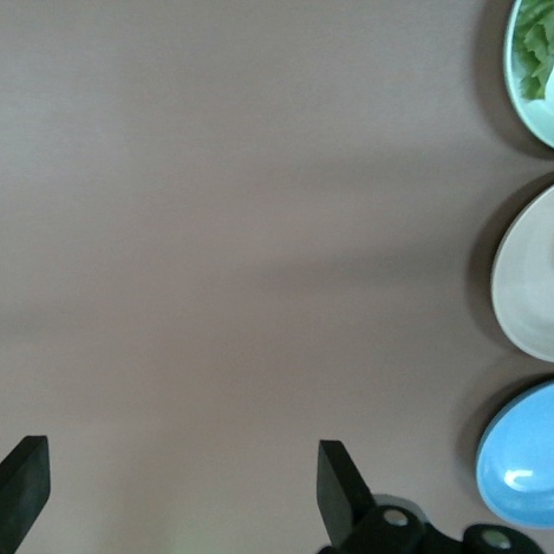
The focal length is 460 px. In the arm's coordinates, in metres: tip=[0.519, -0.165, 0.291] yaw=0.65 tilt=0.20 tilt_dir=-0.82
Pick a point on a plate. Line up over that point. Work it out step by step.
Plate: pixel (541, 259)
Going straight down, the gripper lands at: (195, 266)
Offset right in the image ~ 0.341 m
Offset up in the image ~ 0.001 m
Image right, in the arm's axes = (cos(yaw), sin(yaw)) = (cos(0.65), sin(0.65)) = (0.796, 0.605)
Image up, in the arm's axes = (-sin(yaw), cos(yaw)) = (-0.605, 0.796)
Move = offset right * image right + offset up * image up = 0.341 * (0.796, 0.605) + 0.001 * (-0.605, 0.796) = (0.271, 0.207) m
Target = tip + move = (0.519, -0.165) + (0.271, 0.207) = (0.790, 0.042) m
Length of the move = sqrt(0.271**2 + 0.207**2) = 0.341 m
Lined up before the move (within 0.02 m)? 0.341 >= 0.02, so no
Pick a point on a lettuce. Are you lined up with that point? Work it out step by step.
Lettuce: pixel (552, 26)
Going straight down, the gripper lands at: (195, 266)
Offset right in the image ~ 0.295 m
Offset up in the image ~ 0.200 m
Image right, in the arm's axes = (cos(yaw), sin(yaw)) = (cos(0.65), sin(0.65)) = (0.796, 0.605)
Image up, in the arm's axes = (-sin(yaw), cos(yaw)) = (-0.605, 0.796)
Move = offset right * image right + offset up * image up = 0.295 * (0.796, 0.605) + 0.200 * (-0.605, 0.796) = (0.114, 0.338) m
Target = tip + move = (0.519, -0.165) + (0.114, 0.338) = (0.633, 0.173) m
Length of the move = sqrt(0.114**2 + 0.338**2) = 0.357 m
Lined up (within 0.02 m)? 0.357 >= 0.02, so no
